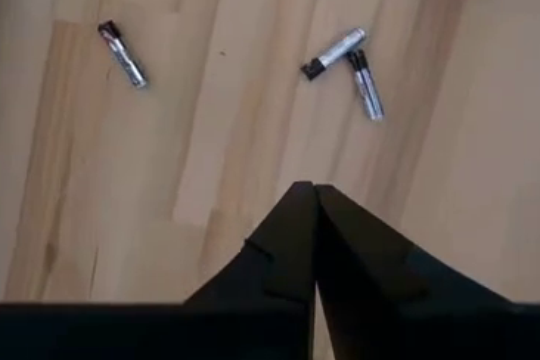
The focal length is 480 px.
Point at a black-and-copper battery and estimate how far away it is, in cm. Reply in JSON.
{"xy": [108, 28], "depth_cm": 27.3}
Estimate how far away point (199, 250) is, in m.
0.30
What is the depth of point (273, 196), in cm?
29.5
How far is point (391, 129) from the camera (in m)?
0.29
